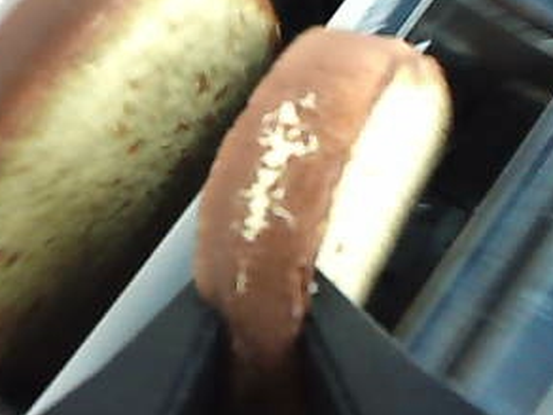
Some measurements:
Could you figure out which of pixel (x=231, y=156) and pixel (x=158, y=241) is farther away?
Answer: pixel (x=158, y=241)
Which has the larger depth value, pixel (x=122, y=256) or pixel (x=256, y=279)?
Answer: pixel (x=122, y=256)
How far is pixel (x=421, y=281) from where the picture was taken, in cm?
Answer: 19.6cm
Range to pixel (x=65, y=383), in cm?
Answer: 19.7cm
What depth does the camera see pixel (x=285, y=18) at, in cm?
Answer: 24.2cm
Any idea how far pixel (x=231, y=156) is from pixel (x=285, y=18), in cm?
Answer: 14.1cm
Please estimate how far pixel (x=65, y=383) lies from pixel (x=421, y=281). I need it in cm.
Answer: 8.3cm
